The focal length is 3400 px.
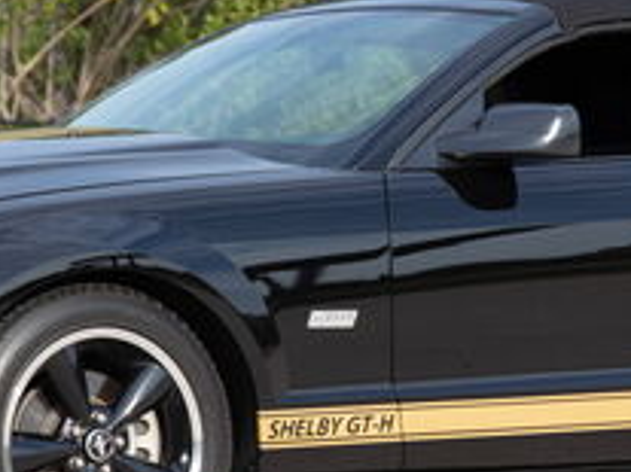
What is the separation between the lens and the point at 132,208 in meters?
8.20

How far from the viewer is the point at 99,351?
8.23 meters

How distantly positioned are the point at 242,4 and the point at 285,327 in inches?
949

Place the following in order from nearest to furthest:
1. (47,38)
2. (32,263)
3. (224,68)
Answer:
(32,263) → (224,68) → (47,38)

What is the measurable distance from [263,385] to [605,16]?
154 cm

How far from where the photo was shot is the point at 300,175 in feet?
27.8

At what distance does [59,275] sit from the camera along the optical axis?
810cm

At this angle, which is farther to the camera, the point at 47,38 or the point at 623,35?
the point at 47,38

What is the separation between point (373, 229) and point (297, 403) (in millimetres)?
471

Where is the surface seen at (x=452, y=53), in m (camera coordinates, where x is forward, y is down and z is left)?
(8.92, -0.48, -0.36)

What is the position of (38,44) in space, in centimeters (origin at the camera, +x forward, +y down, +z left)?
(2999, -169, 244)

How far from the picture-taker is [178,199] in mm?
8265

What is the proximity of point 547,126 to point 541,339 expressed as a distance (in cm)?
58

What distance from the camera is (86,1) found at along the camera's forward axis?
3170 centimetres

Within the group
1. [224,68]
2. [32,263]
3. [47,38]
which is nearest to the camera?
[32,263]

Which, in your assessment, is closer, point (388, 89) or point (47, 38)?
point (388, 89)

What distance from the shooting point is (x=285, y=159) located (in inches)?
339

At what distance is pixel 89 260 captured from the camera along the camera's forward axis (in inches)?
318

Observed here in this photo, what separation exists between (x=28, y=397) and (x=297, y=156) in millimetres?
978

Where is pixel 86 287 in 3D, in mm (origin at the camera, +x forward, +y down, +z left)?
(8185, 124, 549)

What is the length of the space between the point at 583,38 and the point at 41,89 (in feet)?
70.3

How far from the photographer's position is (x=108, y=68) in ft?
103

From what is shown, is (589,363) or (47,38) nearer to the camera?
(589,363)
